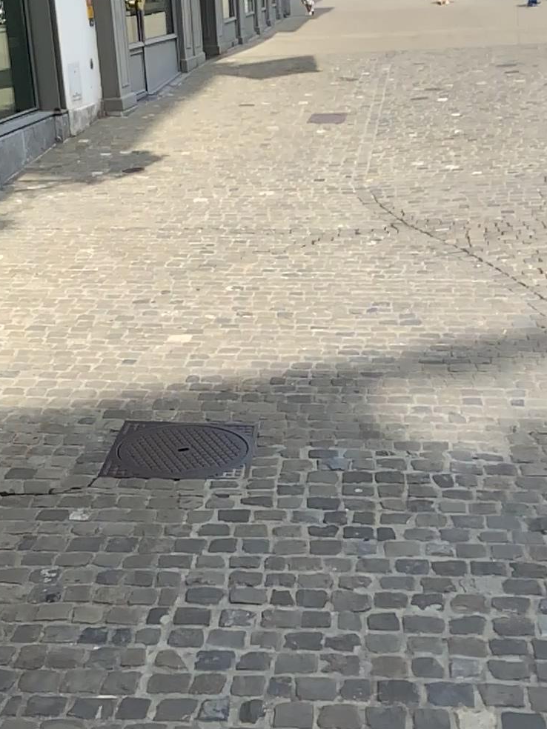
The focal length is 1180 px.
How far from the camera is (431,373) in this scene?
4.92 meters

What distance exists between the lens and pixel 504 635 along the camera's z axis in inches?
118

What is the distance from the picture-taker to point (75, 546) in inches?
138

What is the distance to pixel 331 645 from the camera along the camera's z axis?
9.78 feet

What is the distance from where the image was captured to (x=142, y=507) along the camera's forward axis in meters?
3.75

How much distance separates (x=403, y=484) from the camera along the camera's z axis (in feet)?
12.8

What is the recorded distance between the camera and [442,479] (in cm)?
394

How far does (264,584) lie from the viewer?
3.28m
